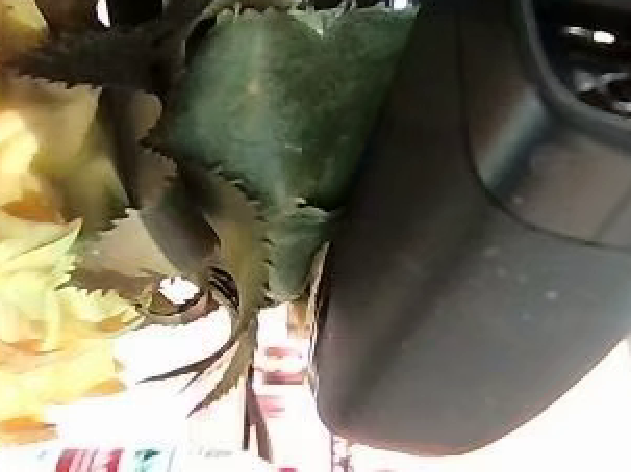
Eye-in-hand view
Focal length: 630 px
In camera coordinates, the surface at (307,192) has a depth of 7.6 centimeters.
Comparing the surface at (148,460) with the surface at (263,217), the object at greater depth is the surface at (148,460).
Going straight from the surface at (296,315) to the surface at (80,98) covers 4.2 centimeters.
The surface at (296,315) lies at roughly 9.3 centimeters from the camera.
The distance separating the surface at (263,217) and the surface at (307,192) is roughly 0.6 centimeters.
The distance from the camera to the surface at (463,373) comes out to 7.9 centimeters.
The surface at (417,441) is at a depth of 9.6 centimeters.
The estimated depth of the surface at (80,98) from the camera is 7.8 centimeters.
